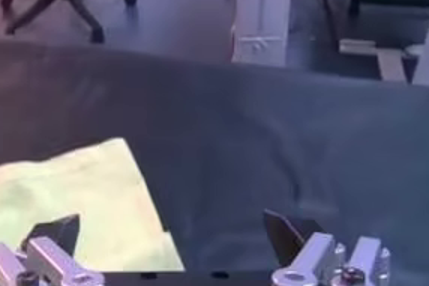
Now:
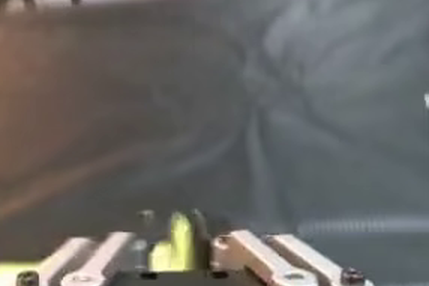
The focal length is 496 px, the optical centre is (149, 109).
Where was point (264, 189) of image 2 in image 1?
out of view
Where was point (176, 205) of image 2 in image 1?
out of view
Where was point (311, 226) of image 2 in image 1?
out of view
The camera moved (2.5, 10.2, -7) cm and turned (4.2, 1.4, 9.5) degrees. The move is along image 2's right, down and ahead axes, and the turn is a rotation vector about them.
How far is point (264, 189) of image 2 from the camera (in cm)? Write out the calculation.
Same point in image 1: out of view, so can't triangulate
Depth by eye ≈ 27.3 cm
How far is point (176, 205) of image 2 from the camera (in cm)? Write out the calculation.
Same point in image 1: out of view, so can't triangulate
Depth by eye ≈ 27.6 cm
